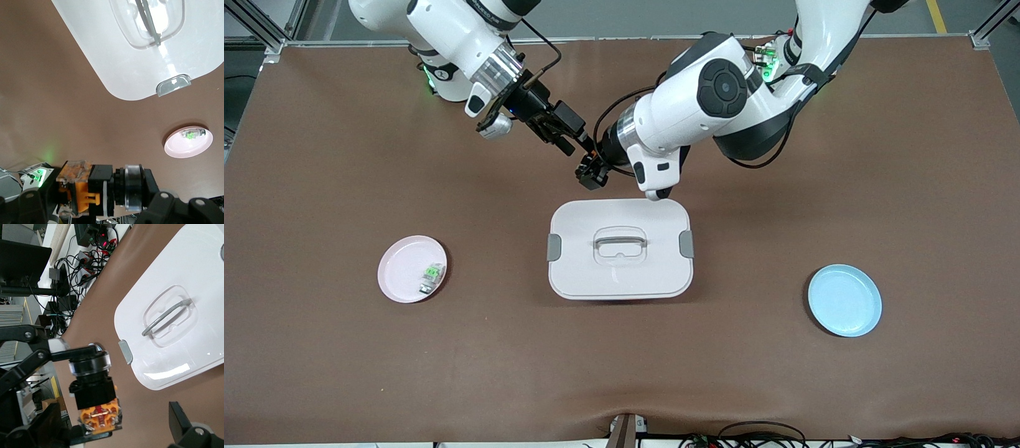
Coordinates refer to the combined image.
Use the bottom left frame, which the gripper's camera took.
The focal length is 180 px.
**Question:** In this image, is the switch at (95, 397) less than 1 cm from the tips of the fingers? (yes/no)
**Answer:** no

